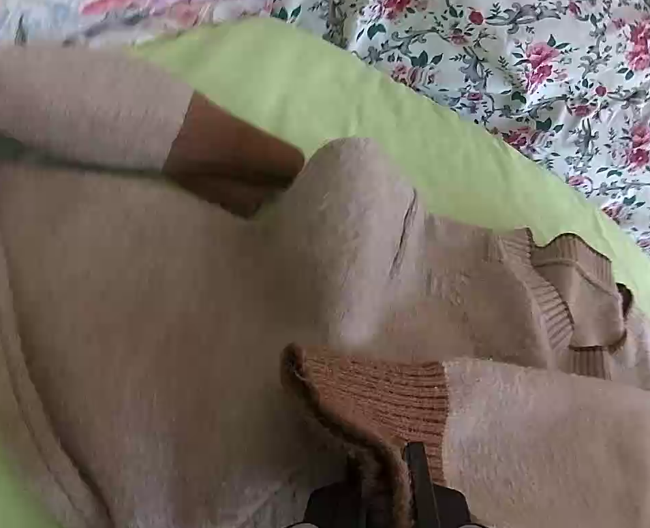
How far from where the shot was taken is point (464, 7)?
0.959 ft

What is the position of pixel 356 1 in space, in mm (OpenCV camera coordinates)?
(17, -236, 321)

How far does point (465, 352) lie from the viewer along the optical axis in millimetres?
195

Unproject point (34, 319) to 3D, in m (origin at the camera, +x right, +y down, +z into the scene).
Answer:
(-0.099, 0.013, 0.117)

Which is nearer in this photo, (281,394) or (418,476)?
(418,476)

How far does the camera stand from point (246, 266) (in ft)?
0.576

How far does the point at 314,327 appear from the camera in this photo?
144 mm

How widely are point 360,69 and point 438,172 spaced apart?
0.118m

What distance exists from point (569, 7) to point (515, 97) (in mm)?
110

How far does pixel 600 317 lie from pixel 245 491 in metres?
0.268

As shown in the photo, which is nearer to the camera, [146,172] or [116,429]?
[116,429]

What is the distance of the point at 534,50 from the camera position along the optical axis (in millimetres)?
303

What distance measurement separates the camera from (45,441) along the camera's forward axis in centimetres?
9.4

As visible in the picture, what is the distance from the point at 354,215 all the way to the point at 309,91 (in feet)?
0.512

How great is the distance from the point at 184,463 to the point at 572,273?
25.4cm

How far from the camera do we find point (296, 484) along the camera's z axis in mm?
121

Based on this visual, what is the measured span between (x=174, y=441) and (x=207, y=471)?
1.4 centimetres

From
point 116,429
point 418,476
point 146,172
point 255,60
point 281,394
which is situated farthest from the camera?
point 255,60

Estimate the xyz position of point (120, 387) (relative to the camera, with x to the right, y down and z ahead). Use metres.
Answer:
(-0.066, 0.036, 0.119)

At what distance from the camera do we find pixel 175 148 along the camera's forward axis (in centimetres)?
18.0

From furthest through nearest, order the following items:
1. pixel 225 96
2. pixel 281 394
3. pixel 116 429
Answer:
pixel 225 96
pixel 281 394
pixel 116 429

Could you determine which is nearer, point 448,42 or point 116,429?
point 116,429

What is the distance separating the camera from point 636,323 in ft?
0.900
